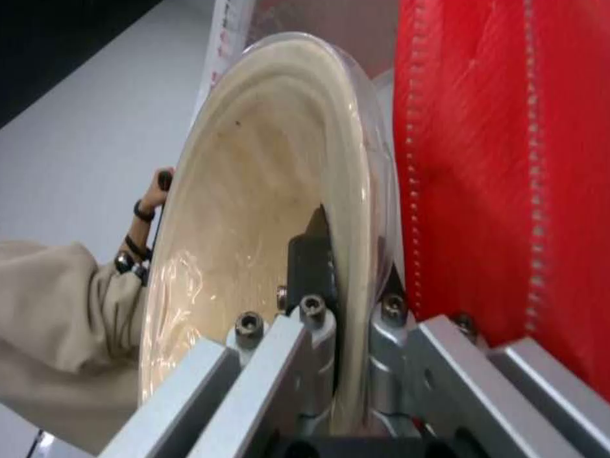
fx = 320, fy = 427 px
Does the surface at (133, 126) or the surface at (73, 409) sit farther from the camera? the surface at (133, 126)
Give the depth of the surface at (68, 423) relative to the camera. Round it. about 69 cm
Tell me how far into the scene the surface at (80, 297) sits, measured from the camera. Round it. about 66 cm
